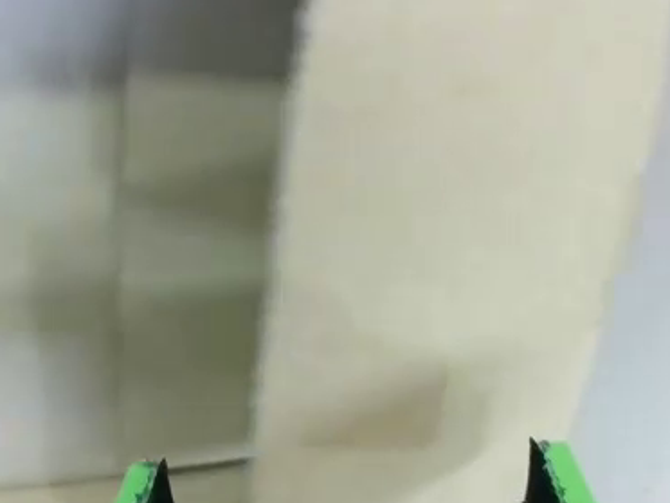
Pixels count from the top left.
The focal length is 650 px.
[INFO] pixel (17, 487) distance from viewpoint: 22.8 cm
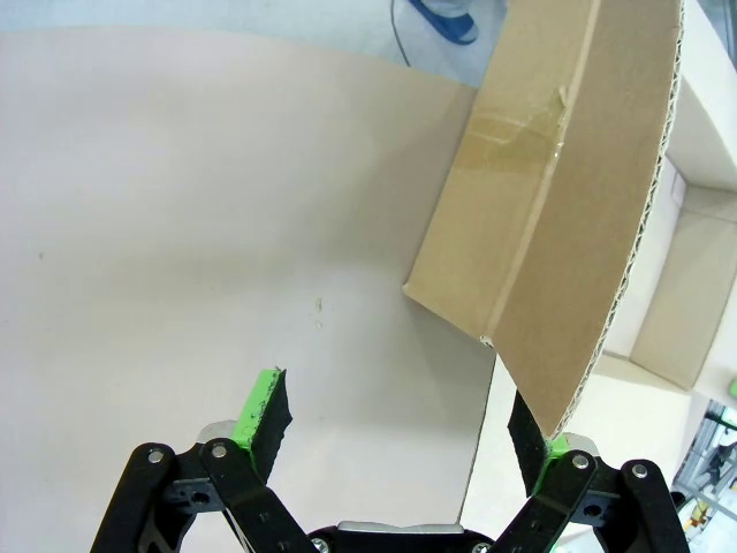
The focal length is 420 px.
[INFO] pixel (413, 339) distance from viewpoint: 31.7 cm
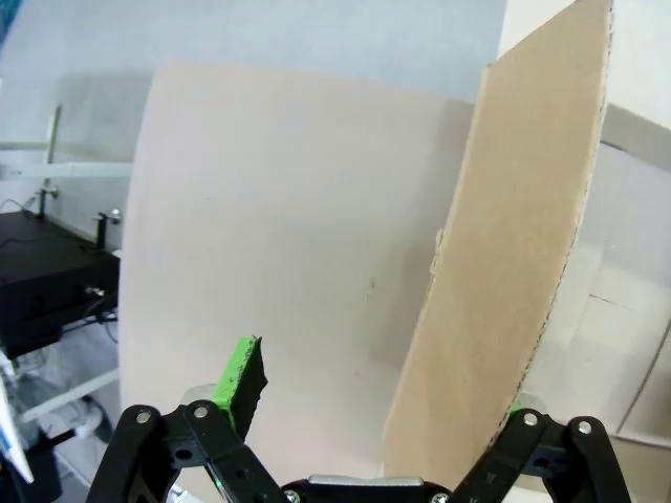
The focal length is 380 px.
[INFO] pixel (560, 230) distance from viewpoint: 8.3 cm
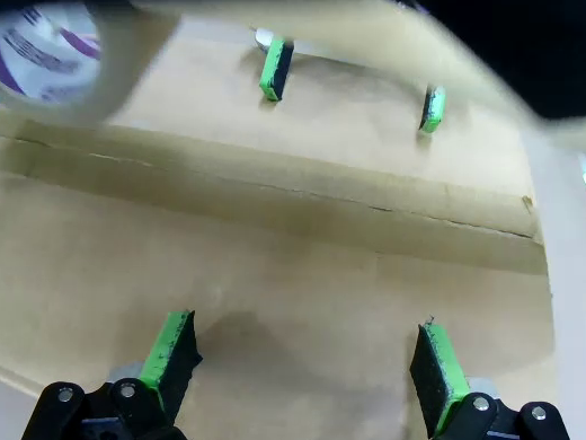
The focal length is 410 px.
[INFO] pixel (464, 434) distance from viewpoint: 8.2 cm
